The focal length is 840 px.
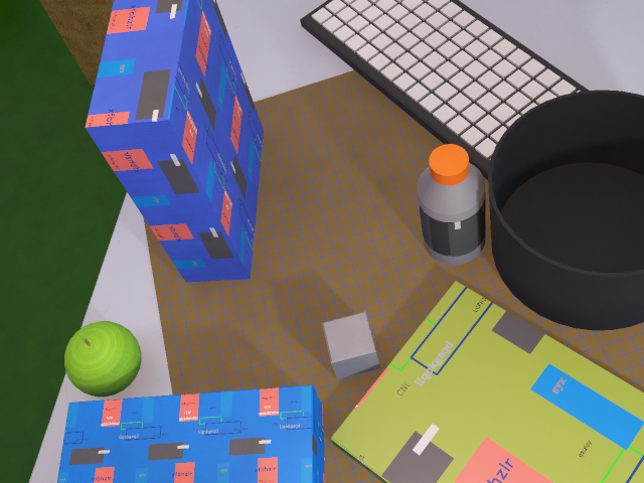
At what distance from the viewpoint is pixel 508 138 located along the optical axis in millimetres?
677

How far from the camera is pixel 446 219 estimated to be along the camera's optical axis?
665 millimetres

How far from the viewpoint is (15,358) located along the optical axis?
1862 millimetres

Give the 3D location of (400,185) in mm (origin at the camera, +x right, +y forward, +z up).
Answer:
(73, 777, 52)

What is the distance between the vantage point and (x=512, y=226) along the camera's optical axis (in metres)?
0.731

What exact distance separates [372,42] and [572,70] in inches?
7.74

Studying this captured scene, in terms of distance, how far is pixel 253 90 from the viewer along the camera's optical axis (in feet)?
2.863

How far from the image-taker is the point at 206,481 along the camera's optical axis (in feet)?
2.003

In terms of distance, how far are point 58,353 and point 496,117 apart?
53.26 inches

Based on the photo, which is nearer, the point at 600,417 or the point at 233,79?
the point at 600,417

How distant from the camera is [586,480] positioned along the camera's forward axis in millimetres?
602

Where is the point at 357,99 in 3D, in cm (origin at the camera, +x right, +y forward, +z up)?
(3.6, 84.0, 14.2)

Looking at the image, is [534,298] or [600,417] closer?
[600,417]

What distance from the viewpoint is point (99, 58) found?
2161mm

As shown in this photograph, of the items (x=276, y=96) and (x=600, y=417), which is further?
(x=276, y=96)

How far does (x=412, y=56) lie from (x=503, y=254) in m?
0.261

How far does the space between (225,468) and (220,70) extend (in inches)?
12.53
